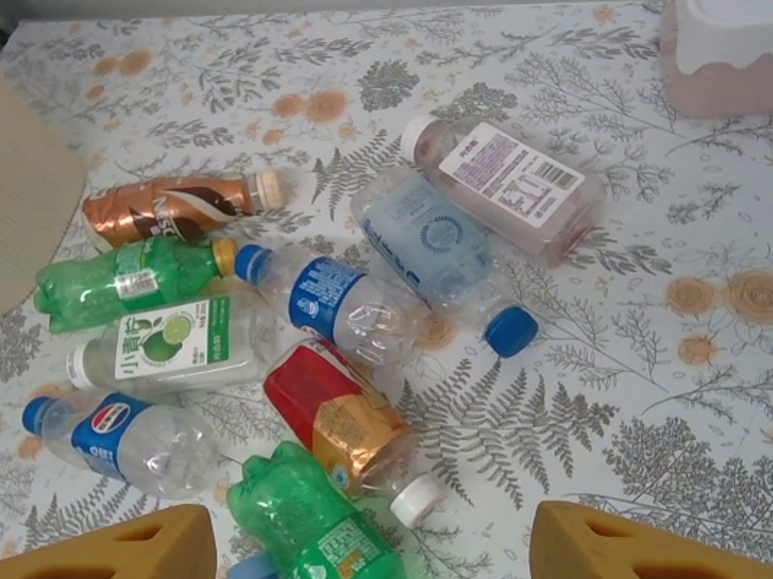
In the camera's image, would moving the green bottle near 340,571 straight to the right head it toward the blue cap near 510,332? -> yes
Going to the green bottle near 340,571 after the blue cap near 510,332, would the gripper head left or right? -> left
